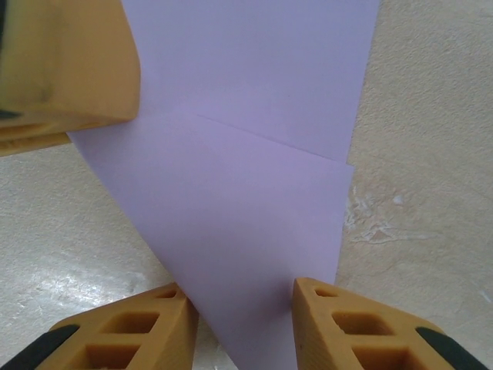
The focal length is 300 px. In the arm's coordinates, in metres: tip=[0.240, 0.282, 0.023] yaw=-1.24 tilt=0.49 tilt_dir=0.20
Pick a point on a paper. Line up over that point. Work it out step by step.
Paper: at (239, 210)
Going straight down, the gripper lands at: (245, 285)
Gap right in the image ≈ -0.002 m
Gap up in the image ≈ 0.025 m
Image right, in the arm's axes = (cos(yaw), sin(yaw)) = (cos(-1.24), sin(-1.24)) = (0.325, -0.946)
Image up, in the arm's axes = (-sin(yaw), cos(yaw)) = (0.946, 0.325)
Move = gap right · image right + gap up · image up = -0.002 · (0.325, -0.946) + 0.025 · (0.946, 0.325) = (0.023, 0.010) m
Target = tip + move = (0.240, 0.282) + (0.023, 0.010) = (0.263, 0.292) m
Length of the move = √(0.023² + 0.010²) = 0.025 m
Lined up before moving (within 0.02 m)? 0.025 ≥ 0.02, so no
